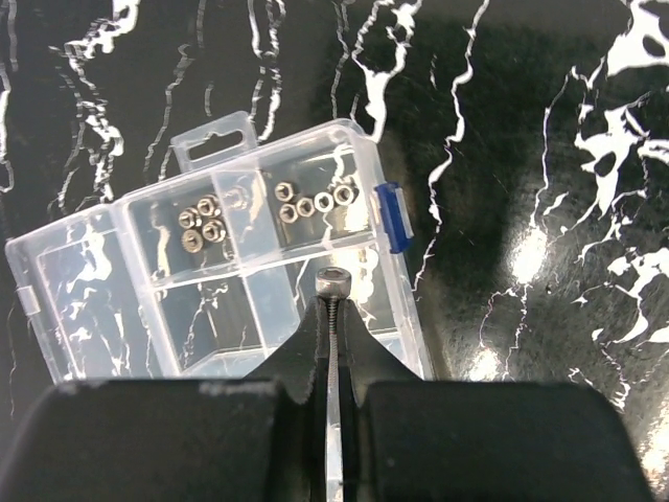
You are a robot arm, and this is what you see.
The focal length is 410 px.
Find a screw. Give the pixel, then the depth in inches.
(333,280), 5.6 inches
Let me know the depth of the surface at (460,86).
approximately 6.8 inches
